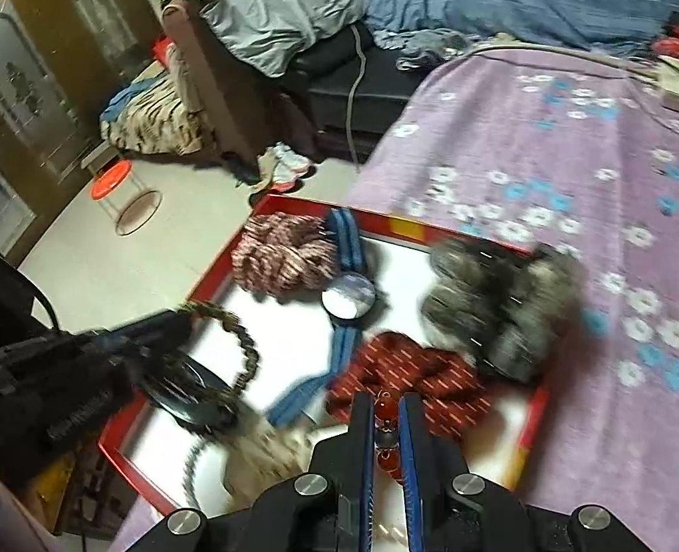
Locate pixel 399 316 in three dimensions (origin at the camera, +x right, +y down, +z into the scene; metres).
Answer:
(0.042, 0.028, 0.285)

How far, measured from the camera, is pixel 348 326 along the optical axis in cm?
28.7

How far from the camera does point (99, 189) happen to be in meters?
1.937

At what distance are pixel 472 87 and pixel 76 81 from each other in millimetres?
3323

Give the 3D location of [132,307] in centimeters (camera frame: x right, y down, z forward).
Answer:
(-93.8, 13.0, 167.2)

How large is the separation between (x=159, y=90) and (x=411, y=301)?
2.567 m

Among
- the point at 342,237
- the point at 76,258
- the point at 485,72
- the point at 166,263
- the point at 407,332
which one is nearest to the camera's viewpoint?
the point at 407,332

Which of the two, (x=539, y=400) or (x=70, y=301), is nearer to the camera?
(x=539, y=400)

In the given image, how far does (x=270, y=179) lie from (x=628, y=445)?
69.23 inches

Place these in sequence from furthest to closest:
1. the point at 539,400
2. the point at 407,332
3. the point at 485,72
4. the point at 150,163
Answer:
the point at 150,163 → the point at 485,72 → the point at 407,332 → the point at 539,400

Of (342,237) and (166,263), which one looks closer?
(342,237)

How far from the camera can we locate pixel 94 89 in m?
2.638

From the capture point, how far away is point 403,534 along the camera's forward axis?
0.196 m

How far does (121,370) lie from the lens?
0.146 meters

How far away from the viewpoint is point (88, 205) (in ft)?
8.420

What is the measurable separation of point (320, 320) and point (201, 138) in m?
1.801

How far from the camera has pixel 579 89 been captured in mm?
410

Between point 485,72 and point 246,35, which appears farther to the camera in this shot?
point 246,35

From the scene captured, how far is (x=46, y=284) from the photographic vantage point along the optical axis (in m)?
2.139

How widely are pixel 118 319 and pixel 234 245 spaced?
1.611 m

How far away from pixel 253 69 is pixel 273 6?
30.0cm

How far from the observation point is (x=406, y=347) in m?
0.239

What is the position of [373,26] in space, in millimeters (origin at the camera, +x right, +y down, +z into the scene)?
(123, -1106, 1567)
